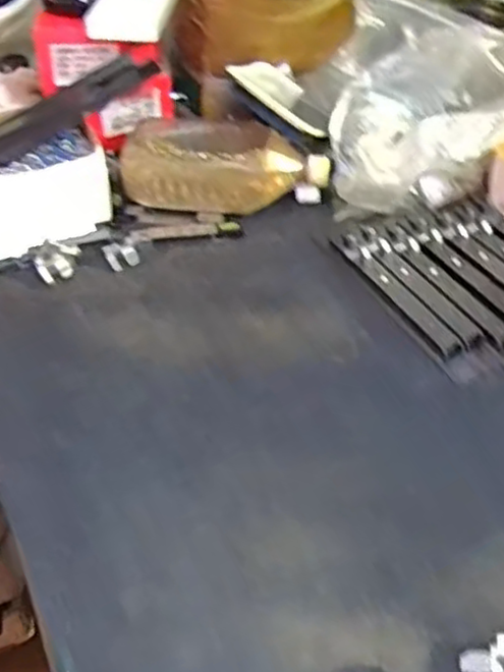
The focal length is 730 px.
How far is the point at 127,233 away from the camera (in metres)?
0.72

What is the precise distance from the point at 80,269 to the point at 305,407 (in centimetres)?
26.9

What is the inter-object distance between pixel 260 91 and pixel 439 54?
0.674ft

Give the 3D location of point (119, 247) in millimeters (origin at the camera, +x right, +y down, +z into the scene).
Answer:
(-128, -85, 695)

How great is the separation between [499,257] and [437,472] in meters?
0.25

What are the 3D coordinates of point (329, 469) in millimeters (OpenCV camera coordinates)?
(52, 91, 513)

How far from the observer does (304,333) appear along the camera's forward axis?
615 mm

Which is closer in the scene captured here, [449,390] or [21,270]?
[449,390]

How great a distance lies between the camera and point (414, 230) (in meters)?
0.70

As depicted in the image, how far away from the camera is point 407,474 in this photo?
20.08 inches

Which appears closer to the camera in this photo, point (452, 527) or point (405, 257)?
point (452, 527)

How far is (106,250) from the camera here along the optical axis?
69.4 centimetres

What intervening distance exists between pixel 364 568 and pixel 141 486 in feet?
0.50

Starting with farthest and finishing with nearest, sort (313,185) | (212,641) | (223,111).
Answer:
(223,111) → (313,185) → (212,641)

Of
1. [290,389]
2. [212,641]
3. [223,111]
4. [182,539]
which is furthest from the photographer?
[223,111]

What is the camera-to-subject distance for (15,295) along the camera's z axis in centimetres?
66.2

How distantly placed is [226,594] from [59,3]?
2.116ft

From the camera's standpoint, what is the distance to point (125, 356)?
587mm

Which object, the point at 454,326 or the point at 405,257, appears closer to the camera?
the point at 454,326

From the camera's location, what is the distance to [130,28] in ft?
2.53

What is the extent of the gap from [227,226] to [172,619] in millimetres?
405

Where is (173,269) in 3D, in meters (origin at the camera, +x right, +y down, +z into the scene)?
(-0.075, -0.064, 0.694)

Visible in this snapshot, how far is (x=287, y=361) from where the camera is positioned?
1.931 ft
